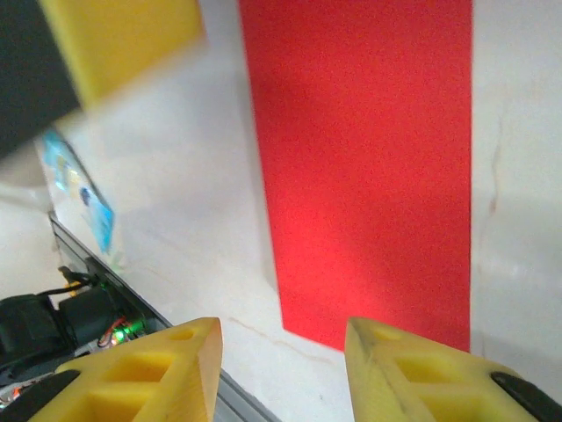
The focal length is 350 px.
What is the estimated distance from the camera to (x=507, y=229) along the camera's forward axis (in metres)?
0.11

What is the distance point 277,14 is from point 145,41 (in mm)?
82

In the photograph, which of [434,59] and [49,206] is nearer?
[434,59]

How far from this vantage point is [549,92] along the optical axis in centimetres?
9.3

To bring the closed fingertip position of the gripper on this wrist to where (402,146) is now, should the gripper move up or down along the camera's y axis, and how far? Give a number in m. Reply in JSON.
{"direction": "up", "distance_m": 0.057}

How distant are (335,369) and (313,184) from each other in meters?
0.10

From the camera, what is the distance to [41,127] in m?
0.09

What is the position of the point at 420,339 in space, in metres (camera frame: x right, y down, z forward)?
(0.032, 0.029, 0.077)

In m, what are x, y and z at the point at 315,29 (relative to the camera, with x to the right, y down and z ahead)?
(0.015, -0.073, 0.137)

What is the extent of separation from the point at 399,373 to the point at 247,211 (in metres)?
0.15

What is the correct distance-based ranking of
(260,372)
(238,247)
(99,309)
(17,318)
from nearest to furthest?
1. (238,247)
2. (260,372)
3. (17,318)
4. (99,309)

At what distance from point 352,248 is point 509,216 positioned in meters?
0.07

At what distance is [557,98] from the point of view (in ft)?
0.30

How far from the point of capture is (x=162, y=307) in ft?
1.18

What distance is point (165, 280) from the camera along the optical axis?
0.33 m

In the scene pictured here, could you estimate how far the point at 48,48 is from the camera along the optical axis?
0.08 metres

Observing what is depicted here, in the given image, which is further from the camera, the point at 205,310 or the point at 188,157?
the point at 205,310

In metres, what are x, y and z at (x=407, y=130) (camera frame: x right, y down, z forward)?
(0.046, -0.029, 0.123)

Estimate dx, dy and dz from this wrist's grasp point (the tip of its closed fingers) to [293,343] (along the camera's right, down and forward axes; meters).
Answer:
(0.008, 0.047, 0.117)

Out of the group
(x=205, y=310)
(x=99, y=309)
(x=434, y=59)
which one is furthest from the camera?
(x=99, y=309)

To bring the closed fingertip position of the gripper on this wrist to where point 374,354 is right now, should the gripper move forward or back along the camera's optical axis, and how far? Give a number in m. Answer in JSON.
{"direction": "back", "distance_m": 0.024}

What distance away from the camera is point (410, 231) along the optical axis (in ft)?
0.44

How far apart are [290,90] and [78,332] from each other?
394 mm

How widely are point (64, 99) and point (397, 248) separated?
123 mm

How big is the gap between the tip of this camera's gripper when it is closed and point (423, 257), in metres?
0.07

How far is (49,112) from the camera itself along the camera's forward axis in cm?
8.6

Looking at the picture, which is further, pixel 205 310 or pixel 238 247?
pixel 205 310
